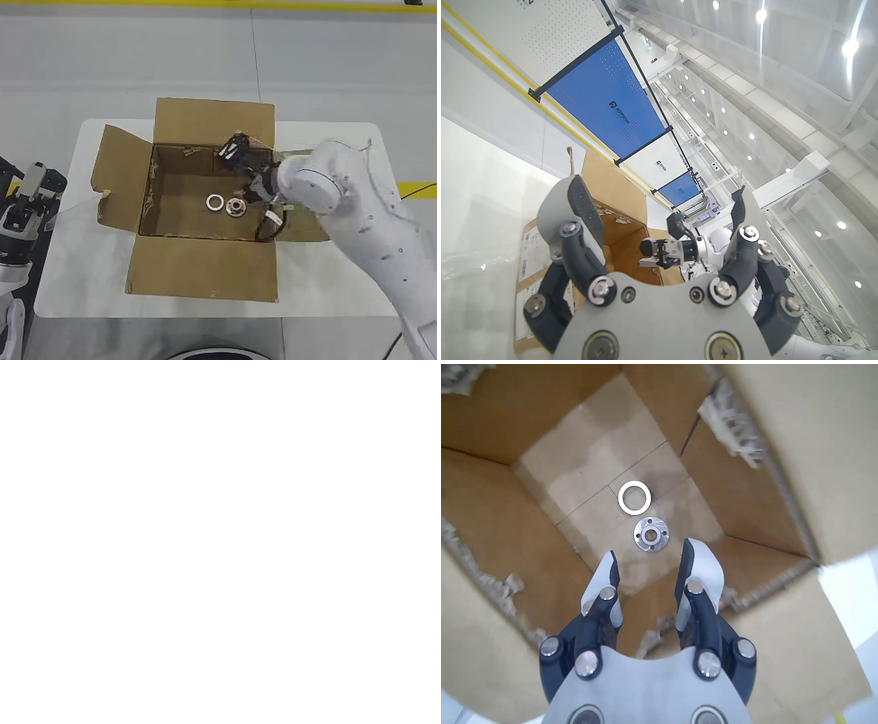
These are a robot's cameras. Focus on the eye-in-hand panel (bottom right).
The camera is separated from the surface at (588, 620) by 7.0 cm.
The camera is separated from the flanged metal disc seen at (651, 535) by 28.0 cm.
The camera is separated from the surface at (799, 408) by 9.5 cm.
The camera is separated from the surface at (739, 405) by 10.2 cm.
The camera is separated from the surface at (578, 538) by 27.6 cm.
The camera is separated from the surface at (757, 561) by 16.7 cm.
